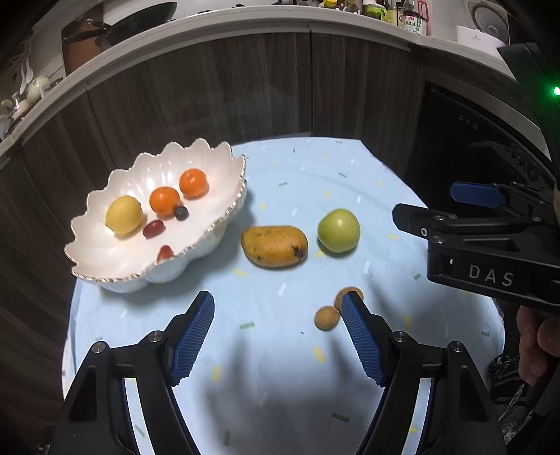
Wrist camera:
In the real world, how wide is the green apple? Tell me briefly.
The green apple is roughly 4.7 cm across.
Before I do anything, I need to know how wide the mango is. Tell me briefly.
The true width of the mango is 4.5 cm.
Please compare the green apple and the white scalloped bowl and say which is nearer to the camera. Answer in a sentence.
In the comparison between the green apple and the white scalloped bowl, the closer to the camera is the green apple.
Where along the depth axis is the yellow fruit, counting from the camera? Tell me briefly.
The yellow fruit is at a depth of 24.4 cm.
